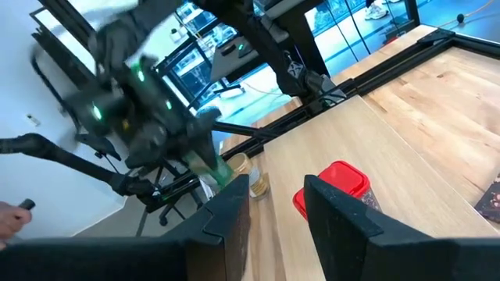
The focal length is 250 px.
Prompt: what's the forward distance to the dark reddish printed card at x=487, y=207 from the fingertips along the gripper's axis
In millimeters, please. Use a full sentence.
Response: Along the gripper's pointing direction, the dark reddish printed card at x=487, y=207 lies ahead of the fingertips by 198 mm.

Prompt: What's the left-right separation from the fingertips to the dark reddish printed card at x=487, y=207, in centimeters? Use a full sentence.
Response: The horizontal offset in the image from the tool tip to the dark reddish printed card at x=487, y=207 is 31.3 cm to the right.

